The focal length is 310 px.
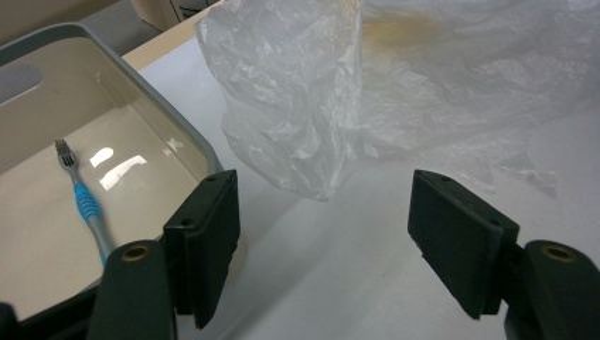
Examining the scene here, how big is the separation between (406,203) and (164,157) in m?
0.206

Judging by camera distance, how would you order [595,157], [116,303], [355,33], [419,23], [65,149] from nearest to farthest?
1. [116,303]
2. [355,33]
3. [595,157]
4. [65,149]
5. [419,23]

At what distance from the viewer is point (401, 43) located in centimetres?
32.5

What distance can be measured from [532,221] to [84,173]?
1.169 ft

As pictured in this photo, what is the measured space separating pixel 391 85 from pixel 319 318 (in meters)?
0.213

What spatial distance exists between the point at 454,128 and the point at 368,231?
119 mm

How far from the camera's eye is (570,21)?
0.294 metres

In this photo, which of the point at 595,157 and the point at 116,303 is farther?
the point at 595,157

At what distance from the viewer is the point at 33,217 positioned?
253 millimetres

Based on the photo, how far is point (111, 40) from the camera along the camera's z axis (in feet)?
6.317

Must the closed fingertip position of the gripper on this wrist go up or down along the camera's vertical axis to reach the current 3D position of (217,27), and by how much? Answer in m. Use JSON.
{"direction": "up", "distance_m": 0.103}

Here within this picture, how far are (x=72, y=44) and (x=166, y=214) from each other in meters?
0.182

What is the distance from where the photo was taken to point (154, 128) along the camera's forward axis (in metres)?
0.290

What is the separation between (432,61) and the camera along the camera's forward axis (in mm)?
301

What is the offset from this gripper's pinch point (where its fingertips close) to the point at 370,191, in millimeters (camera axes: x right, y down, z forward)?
(43, 9, 116)

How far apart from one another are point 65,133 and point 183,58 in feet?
0.494

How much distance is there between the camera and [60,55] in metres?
0.275

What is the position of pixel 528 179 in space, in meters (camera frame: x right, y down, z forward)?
(0.163, 0.006, 0.217)

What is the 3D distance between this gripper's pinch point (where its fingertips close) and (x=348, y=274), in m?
0.104

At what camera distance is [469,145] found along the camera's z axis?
241 millimetres

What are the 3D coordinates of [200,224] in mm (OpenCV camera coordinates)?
(-23, 13, 72)

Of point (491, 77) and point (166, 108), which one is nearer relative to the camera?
point (166, 108)

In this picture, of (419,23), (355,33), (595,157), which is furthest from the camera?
(419,23)

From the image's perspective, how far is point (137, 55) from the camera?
1.405 ft

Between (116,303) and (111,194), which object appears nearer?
(116,303)

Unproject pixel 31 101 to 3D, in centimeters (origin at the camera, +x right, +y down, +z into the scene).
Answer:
(-24.7, -6.4, 28.1)

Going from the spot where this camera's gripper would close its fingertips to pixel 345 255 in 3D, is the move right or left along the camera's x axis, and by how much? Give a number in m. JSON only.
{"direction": "right", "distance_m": 0.021}
